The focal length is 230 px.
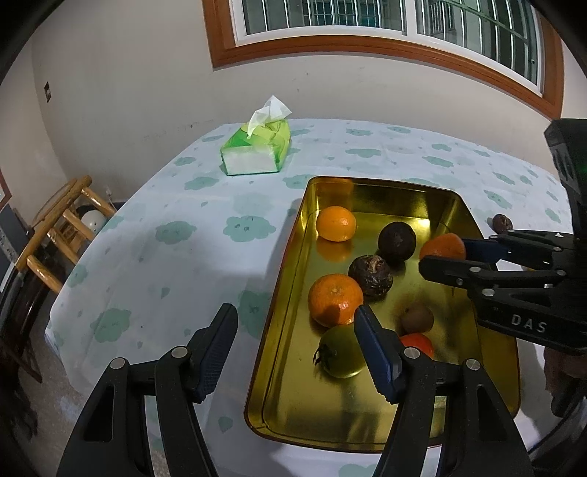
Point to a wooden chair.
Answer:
[55, 235]

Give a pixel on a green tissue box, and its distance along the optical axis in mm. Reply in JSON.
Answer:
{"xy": [256, 148], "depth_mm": 324}

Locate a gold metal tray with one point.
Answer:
(491, 369)

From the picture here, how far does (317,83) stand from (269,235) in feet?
2.292

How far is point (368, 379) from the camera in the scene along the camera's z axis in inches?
5.42

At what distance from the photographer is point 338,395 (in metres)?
0.133

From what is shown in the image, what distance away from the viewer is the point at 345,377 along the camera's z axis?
13.1 cm

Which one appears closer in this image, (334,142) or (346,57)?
(334,142)

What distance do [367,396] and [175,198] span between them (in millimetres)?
375

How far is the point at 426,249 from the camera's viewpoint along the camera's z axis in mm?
155

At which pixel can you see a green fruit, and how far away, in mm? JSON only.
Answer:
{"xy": [339, 352], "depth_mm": 129}

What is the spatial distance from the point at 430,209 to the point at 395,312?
0.449 ft

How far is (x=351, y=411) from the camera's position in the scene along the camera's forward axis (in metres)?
0.123

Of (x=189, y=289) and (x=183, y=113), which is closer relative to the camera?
(x=189, y=289)

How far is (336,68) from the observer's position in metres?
0.585

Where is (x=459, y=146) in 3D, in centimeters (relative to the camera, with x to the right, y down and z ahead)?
(42.6, -26.3, 42.4)

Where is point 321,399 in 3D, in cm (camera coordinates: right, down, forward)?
(1.9, 10.6, 13.2)

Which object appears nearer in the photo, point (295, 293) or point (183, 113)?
point (295, 293)

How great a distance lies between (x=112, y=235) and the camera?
0.944 feet

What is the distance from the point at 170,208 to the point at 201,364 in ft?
1.030

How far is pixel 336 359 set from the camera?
0.128 meters
